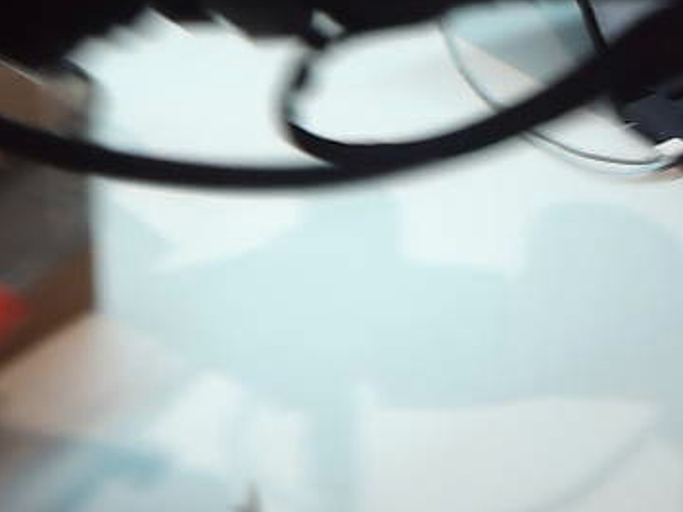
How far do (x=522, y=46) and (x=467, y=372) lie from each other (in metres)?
0.263

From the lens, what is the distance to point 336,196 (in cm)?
41.6

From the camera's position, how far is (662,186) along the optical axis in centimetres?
45.6

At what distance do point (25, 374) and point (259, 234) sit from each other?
121mm

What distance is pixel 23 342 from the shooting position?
31.6 cm

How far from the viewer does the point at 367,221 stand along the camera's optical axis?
0.408m

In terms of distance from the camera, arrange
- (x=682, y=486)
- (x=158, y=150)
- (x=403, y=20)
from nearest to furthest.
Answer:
(x=403, y=20)
(x=682, y=486)
(x=158, y=150)

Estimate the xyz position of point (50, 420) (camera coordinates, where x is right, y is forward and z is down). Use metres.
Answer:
(-0.103, 0.304, 0.058)

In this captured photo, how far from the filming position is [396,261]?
1.284 ft

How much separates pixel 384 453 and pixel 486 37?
31.1 cm

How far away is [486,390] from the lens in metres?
0.345

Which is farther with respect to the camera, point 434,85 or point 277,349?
point 434,85

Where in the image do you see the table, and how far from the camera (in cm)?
[449, 395], 34.0 cm

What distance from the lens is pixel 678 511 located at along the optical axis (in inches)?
12.40

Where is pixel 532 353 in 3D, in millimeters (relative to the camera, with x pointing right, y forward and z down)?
(77, 363, 40)

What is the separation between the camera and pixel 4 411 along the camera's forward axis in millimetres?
303

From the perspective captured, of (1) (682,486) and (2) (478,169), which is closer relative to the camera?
(1) (682,486)

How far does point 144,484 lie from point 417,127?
0.252 m
